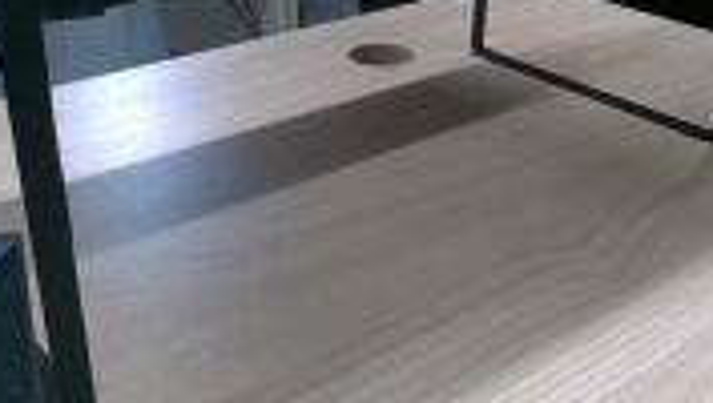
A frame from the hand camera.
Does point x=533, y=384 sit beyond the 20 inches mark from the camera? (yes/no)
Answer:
No.
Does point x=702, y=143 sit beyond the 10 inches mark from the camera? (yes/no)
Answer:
Yes.
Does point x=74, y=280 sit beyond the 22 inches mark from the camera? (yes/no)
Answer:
No.
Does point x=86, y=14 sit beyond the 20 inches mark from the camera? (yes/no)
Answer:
No.
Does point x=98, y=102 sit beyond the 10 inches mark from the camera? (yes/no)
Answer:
Yes.
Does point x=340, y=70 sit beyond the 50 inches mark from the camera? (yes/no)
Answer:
No.
